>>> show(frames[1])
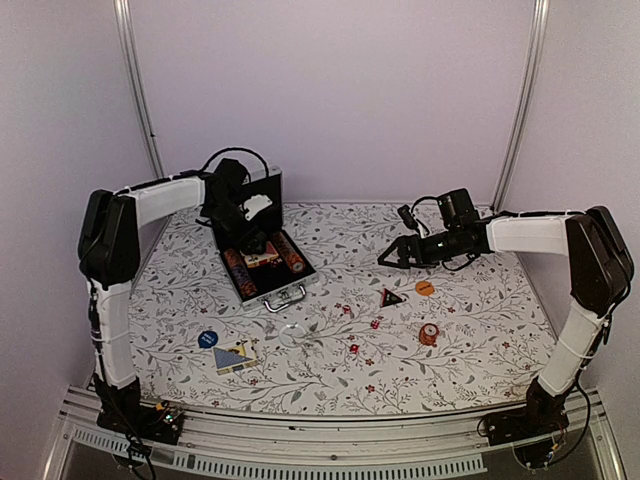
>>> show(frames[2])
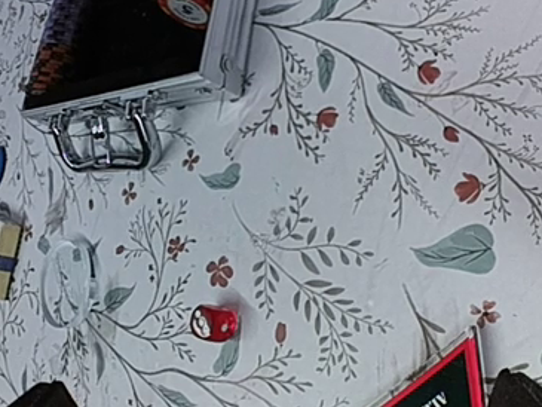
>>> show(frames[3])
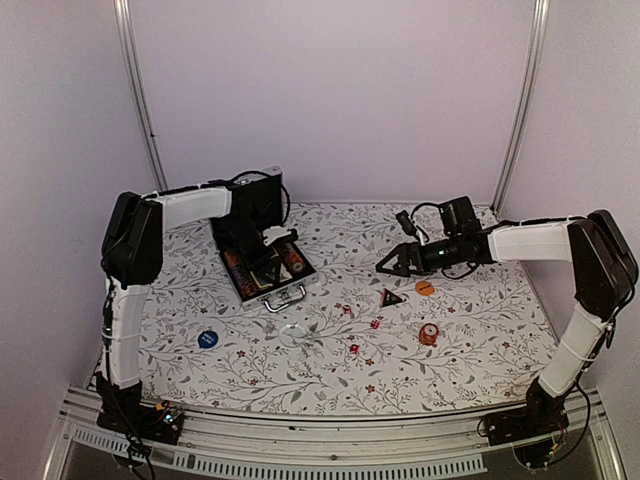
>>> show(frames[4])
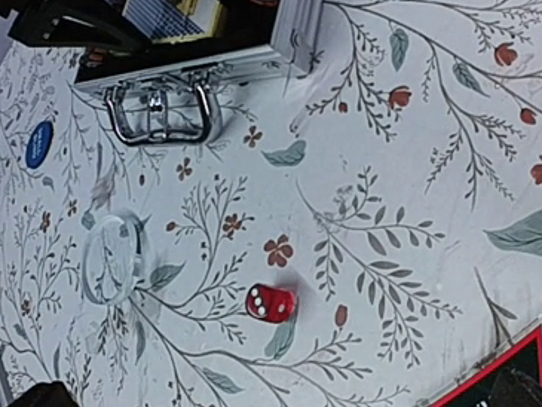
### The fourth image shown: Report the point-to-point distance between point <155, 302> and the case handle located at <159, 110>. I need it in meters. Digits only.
0.118

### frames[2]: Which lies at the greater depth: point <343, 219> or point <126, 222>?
point <126, 222>

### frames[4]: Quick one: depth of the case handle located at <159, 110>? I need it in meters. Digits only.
0.308

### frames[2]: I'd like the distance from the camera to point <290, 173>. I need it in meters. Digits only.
0.244

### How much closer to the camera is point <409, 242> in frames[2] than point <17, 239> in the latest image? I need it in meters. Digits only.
0.239

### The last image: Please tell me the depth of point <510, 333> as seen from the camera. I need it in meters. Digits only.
0.172

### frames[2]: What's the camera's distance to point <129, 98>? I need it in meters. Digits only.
0.283

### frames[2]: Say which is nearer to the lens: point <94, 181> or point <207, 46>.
point <207, 46>

